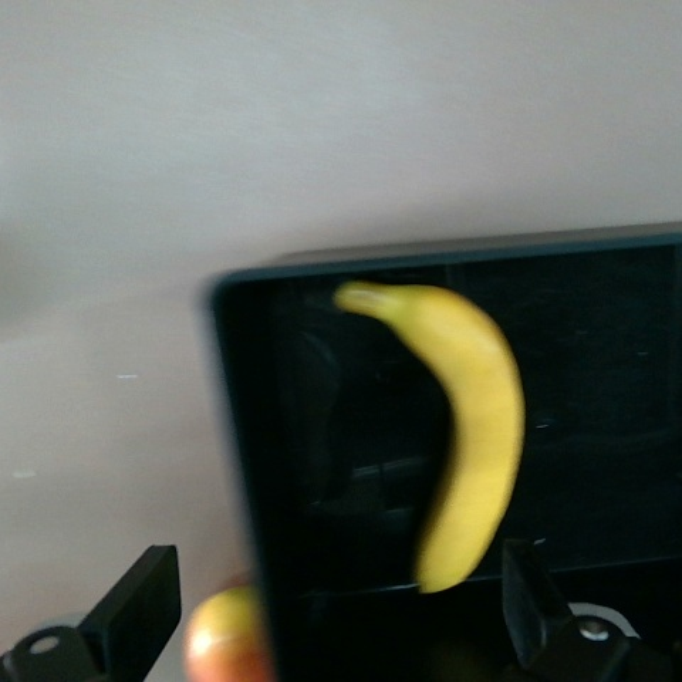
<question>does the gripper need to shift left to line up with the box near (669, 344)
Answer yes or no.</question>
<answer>No</answer>
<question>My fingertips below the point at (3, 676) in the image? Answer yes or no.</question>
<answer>No</answer>
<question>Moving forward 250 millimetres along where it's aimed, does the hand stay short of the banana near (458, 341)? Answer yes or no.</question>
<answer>No</answer>
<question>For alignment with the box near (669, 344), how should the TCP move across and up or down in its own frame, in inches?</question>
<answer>7.0 inches right, 2.0 inches up</answer>
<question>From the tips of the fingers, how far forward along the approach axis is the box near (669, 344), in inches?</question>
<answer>6.2 inches</answer>
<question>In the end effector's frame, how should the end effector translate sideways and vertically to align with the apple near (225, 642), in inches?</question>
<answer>3.1 inches left, 4.7 inches down</answer>
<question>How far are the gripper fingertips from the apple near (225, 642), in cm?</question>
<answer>20.0 centimetres</answer>
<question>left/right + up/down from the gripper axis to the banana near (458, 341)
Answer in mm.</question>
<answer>49 millimetres right, 55 millimetres up</answer>
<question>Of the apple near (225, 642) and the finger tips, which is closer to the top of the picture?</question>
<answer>The finger tips</answer>
